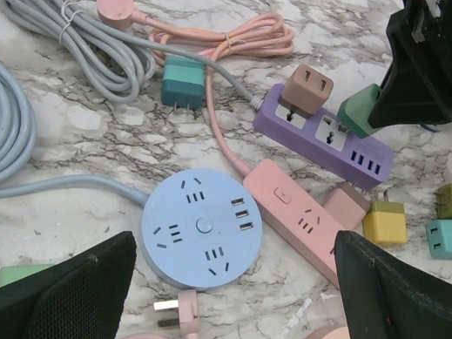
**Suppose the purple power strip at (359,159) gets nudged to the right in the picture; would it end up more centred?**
No

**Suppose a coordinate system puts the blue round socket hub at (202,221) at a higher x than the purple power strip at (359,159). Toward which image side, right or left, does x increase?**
Left

